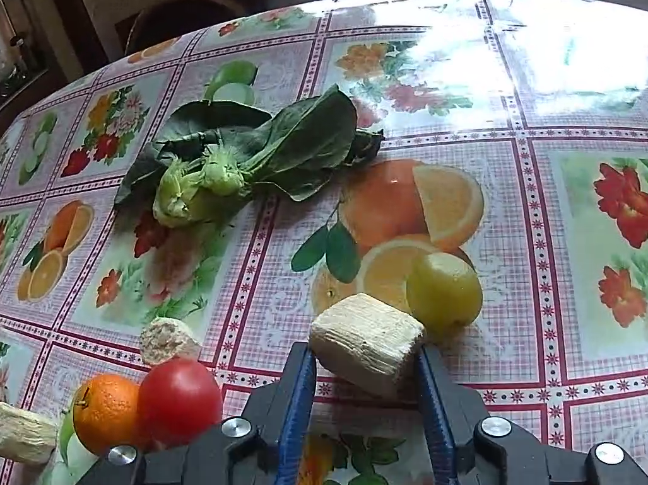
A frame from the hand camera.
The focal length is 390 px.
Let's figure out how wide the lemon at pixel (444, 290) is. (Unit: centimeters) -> 2.5 centimeters
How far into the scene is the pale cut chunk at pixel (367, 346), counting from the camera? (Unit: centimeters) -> 10.9 centimeters
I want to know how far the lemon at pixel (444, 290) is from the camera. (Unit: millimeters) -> 122 millimeters
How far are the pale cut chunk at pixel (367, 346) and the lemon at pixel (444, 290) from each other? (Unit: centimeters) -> 3.2 centimeters
